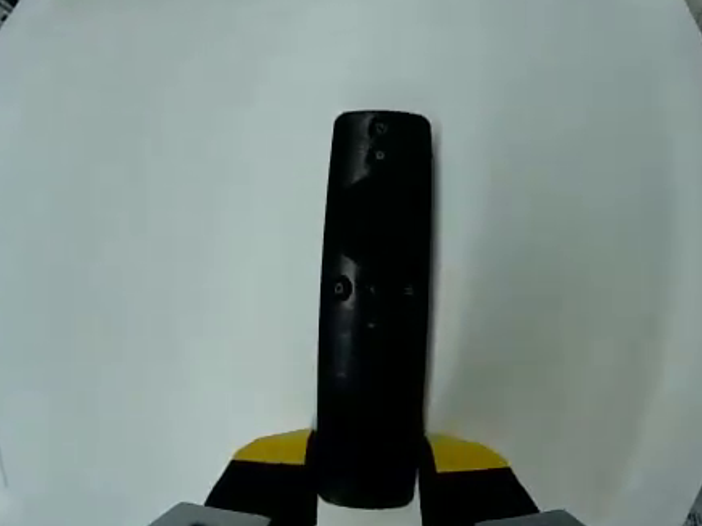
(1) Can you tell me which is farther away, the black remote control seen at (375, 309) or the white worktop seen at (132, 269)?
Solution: white worktop
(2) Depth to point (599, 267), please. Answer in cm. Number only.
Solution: 12.0
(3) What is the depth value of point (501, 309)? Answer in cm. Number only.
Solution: 12.4
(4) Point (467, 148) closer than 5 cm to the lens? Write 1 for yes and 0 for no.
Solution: 0
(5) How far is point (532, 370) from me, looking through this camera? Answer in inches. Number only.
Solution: 4.7
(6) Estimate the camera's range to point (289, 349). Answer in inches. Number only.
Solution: 5.2
